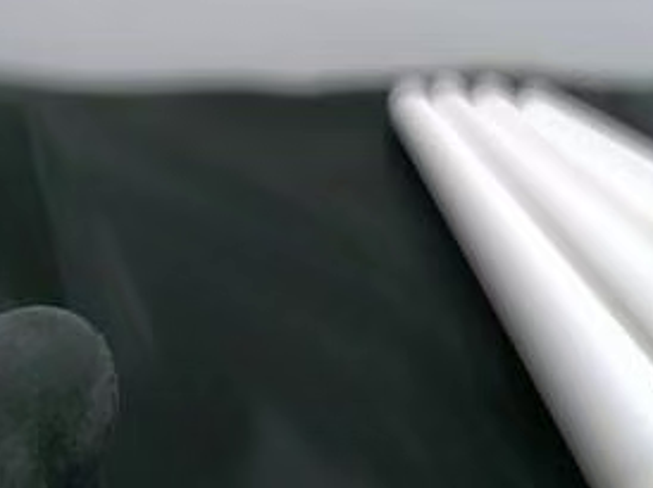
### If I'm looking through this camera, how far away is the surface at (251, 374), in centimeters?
34.3 cm

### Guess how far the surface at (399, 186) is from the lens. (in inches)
20.5 in

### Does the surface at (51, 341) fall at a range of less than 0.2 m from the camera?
yes

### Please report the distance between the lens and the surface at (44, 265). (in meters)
0.400 m

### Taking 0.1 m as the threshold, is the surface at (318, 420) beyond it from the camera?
yes

